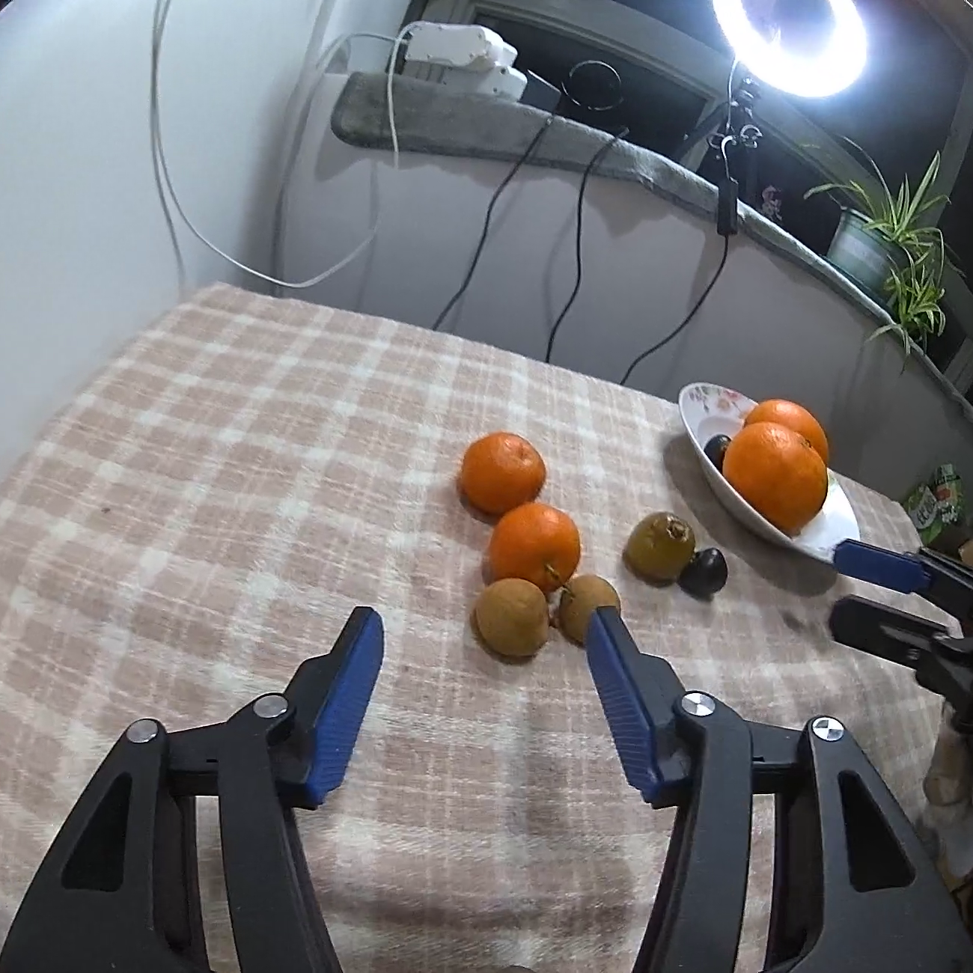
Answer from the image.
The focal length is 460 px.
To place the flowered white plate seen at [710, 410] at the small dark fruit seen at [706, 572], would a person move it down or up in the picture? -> down
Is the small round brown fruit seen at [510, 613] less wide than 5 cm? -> yes
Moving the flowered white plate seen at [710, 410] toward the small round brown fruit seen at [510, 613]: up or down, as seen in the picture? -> down
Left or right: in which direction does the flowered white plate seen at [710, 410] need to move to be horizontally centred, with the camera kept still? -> left
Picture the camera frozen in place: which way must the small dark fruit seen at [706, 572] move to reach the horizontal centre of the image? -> left
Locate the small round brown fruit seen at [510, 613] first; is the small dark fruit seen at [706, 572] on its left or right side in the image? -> right
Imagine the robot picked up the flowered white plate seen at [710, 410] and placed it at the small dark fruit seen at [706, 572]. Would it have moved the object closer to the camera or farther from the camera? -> closer
